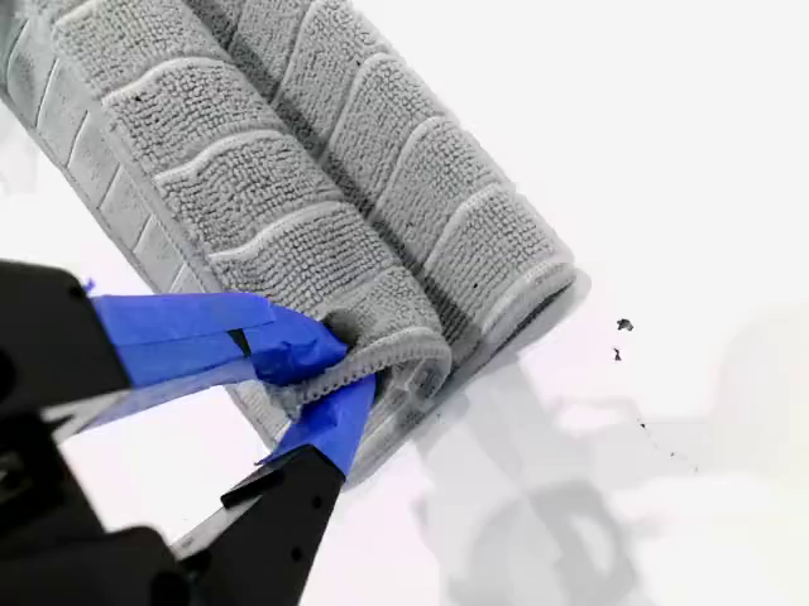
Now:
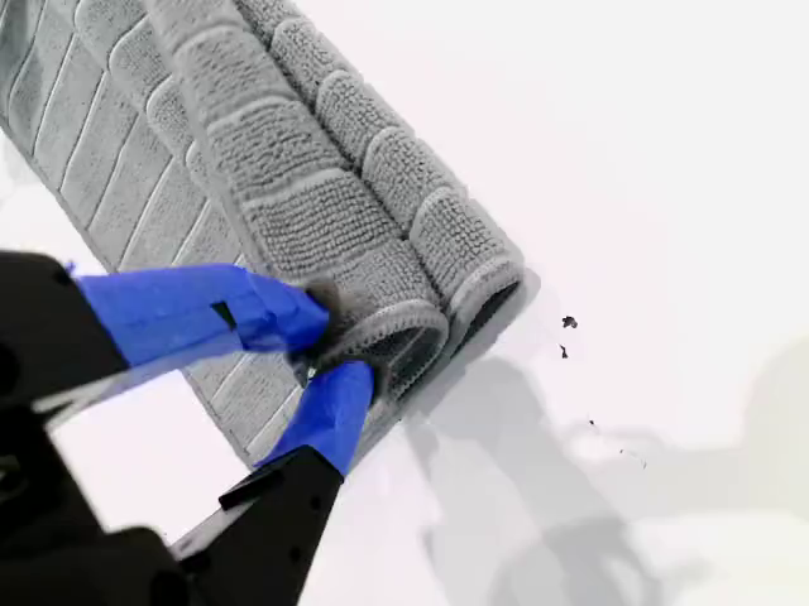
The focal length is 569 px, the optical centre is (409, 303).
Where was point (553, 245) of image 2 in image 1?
[610, 244]
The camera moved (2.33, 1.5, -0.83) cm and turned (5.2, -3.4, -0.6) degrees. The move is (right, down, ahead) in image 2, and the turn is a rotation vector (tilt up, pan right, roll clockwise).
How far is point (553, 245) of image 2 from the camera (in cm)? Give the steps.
Match in image 1: (610, 244)
Lens distortion: small
With the camera's turn undone = (610, 244) rotated by (-5.2, 3.4, 0.6) degrees = (648, 297)
Disparity in x = 648 - 553 = 95 px
Pixels from centre = 648 - 409 = 239 px
Depth = (focal length × move right - pixels from centre × move ahead) / disparity = (569 × 2.33 - 239 × (-0.83)) / 95 = (1325.77 - (-198.37)) / 95 = 1524.14 / 95 = 16.0 cm
